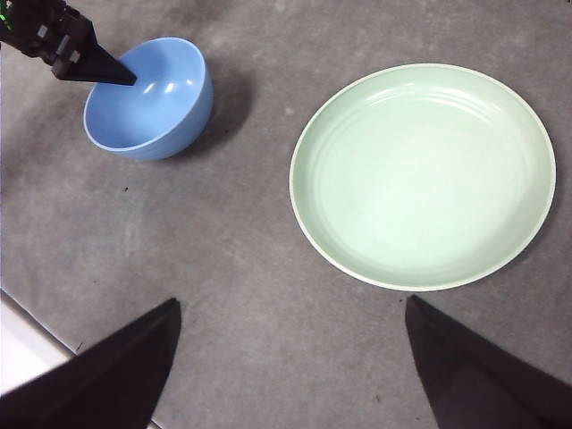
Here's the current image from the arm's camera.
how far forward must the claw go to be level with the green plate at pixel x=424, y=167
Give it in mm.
Roughly 227 mm
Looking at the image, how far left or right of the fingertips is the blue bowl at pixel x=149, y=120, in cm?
15.5 cm left
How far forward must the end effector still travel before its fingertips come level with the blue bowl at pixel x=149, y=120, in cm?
Roughly 34.0 cm
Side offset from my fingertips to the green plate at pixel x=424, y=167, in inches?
4.3 in right
